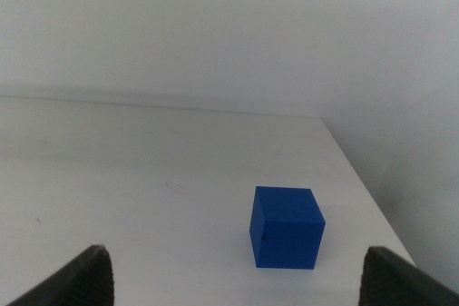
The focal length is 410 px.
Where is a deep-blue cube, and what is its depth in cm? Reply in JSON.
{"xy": [287, 226], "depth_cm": 32.2}
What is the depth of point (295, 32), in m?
0.586
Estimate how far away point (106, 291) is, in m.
0.111
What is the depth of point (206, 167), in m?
0.487
